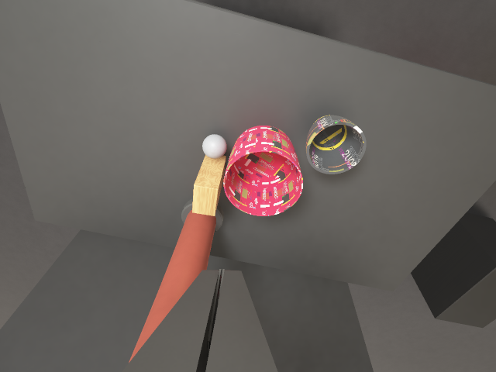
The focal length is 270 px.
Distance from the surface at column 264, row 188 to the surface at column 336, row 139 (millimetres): 157
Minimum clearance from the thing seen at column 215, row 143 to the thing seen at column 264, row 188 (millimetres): 10
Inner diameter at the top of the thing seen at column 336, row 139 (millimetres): 80
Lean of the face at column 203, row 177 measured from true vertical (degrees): 0
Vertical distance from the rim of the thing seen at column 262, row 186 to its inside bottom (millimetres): 98
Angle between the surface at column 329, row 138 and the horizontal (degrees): 1
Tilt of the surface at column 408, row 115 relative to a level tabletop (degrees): 0
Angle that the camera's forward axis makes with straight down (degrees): 35
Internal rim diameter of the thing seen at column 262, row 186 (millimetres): 119
